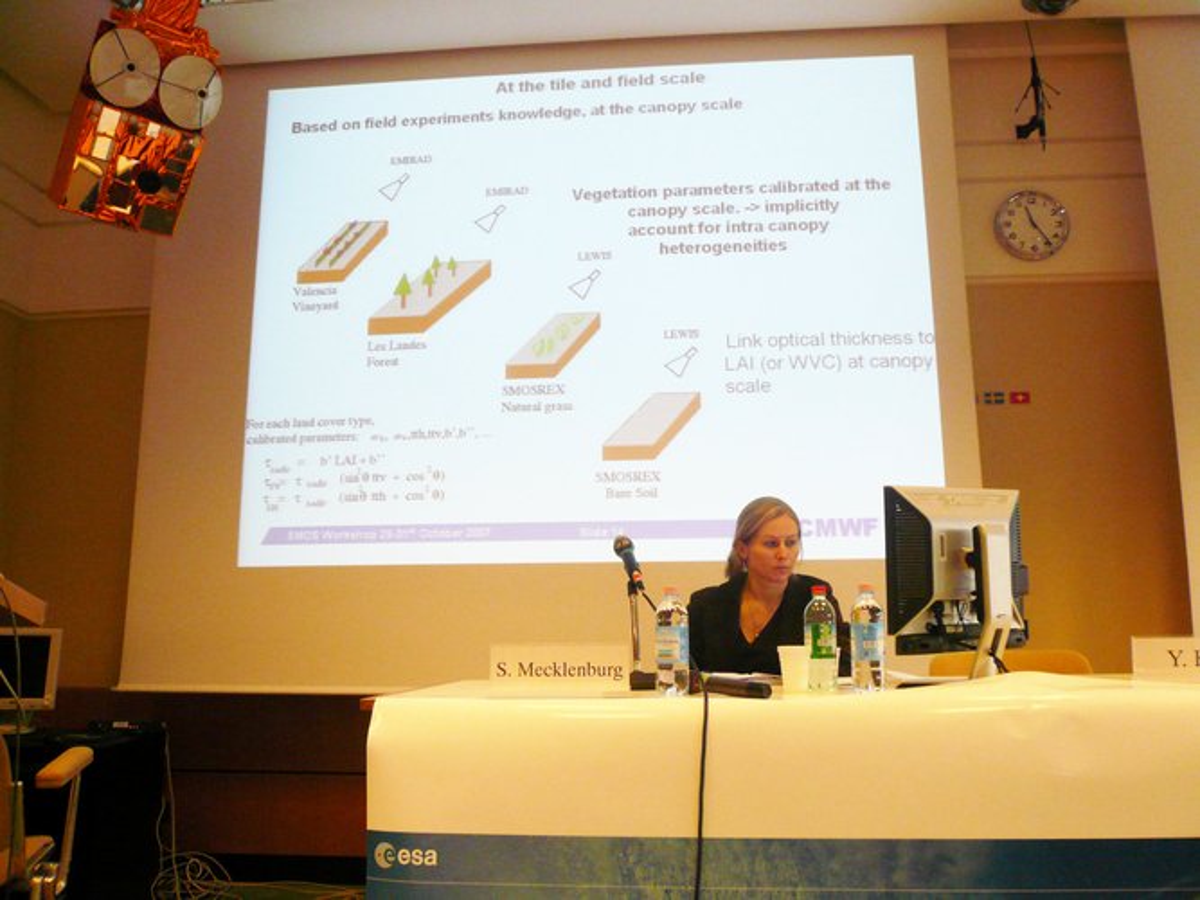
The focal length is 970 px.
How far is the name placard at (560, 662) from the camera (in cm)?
209.0
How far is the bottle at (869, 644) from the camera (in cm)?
196.0
